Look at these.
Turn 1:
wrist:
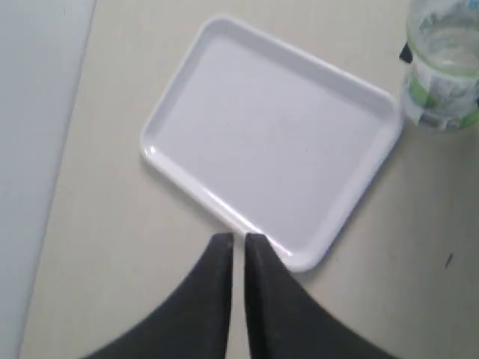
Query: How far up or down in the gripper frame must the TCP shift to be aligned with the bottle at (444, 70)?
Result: 0.044 m up.
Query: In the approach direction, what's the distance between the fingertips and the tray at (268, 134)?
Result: 0.288 m.
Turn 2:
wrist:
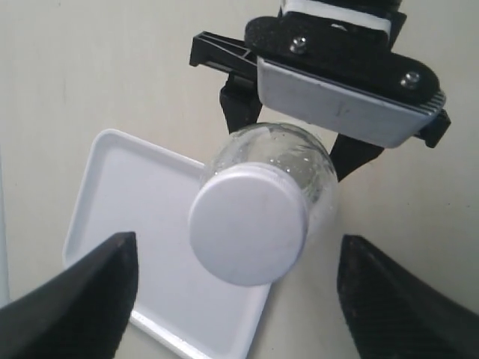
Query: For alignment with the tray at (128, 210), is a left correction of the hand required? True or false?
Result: True.
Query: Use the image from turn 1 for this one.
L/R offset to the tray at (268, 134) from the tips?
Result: 0.033 m right.
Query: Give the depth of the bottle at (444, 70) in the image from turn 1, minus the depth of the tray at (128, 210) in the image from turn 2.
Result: -0.190 m.
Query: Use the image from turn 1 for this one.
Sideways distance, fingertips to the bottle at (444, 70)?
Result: 0.129 m right.
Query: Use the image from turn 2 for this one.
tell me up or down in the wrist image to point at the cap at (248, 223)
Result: Up.
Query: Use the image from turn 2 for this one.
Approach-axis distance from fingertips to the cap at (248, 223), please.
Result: 0.005 m.
